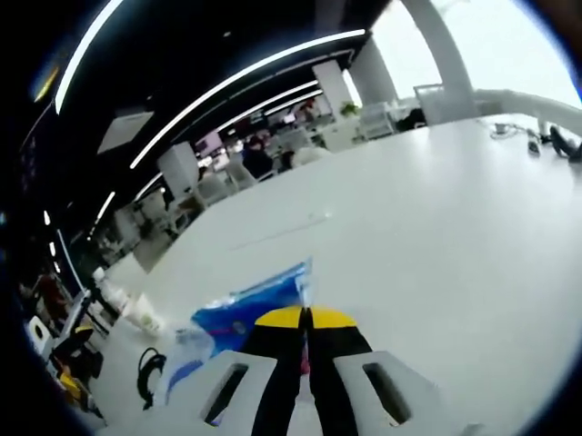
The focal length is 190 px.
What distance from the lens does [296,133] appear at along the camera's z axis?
2.705 meters

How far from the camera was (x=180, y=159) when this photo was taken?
473.7 cm

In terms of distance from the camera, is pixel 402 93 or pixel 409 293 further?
pixel 402 93

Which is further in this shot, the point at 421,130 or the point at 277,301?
the point at 421,130

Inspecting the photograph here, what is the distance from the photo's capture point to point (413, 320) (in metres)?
0.150

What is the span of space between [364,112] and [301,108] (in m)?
3.085

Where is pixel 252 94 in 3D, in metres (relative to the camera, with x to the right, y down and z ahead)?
(-1.452, -3.812, 4.682)

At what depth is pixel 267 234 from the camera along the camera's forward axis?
1.443ft

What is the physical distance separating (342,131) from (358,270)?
9.658 ft

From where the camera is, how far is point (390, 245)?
25.2 cm

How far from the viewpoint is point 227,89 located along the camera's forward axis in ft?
12.533

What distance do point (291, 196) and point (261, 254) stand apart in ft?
0.877

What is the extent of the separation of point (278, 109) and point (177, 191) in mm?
3881

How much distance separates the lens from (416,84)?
2248 millimetres

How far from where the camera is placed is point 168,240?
408.9 centimetres

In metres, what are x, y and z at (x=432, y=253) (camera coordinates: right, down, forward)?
(0.168, 0.041, 0.203)

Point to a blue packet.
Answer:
(245, 309)

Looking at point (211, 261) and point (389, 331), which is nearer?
point (389, 331)

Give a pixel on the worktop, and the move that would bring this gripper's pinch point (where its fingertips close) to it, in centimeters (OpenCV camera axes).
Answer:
(436, 228), offset (18.9, -4.6, 10.6)
